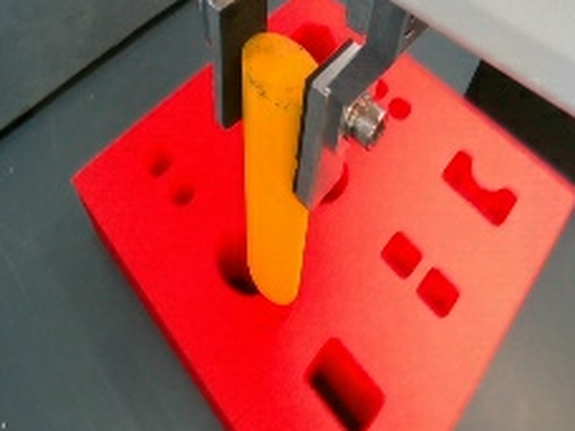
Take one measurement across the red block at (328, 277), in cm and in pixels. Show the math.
Real size ≈ 23.4 cm
Edge pixels: (197, 383), (506, 135)
Apparent size = √((506 − 197)² + (383 − 135)²) = 396 px
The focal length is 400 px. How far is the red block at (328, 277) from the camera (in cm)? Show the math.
Distance = focal length × real size / apparent size = 400 × 23.4 / 396 = 23.6 cm
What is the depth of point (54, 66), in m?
0.339
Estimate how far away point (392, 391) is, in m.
0.196
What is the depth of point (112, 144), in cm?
26.0
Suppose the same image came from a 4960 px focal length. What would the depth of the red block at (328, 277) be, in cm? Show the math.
Distance = focal length × real size / apparent size = 4960 × 23.4 / 396 = 293.1 cm
